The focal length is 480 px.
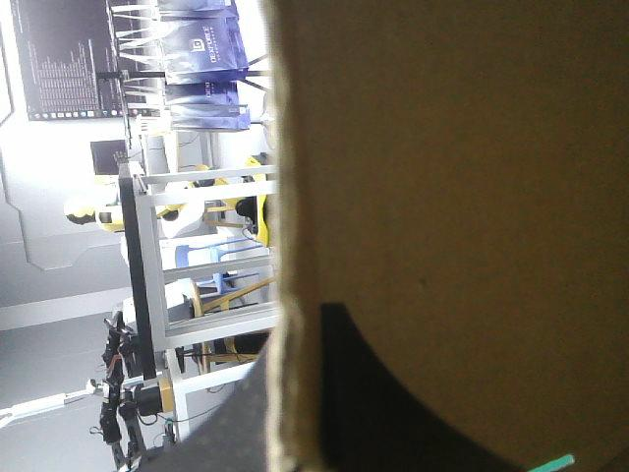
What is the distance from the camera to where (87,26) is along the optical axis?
4.40m

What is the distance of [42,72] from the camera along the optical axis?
4467mm

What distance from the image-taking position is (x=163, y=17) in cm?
212.9

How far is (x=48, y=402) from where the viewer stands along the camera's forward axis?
7.041ft

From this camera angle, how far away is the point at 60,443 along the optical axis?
368.5cm

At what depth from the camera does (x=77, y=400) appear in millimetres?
2119

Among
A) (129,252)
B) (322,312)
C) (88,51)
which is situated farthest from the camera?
(88,51)

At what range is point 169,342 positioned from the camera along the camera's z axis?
1.94m

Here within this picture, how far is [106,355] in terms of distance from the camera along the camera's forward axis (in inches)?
89.76

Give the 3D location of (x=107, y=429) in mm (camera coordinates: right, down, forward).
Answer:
(-777, 833, 1882)

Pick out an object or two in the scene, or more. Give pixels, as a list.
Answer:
- board (451,167)

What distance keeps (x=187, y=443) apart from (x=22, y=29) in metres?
5.21

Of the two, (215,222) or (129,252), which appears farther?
(215,222)

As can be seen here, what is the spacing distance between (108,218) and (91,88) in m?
2.07

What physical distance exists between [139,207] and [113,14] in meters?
0.93

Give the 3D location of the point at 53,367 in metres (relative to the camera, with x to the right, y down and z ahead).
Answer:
(-2.332, 1.411, 4.461)

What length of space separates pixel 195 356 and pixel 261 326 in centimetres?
160.1

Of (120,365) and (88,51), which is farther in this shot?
(88,51)
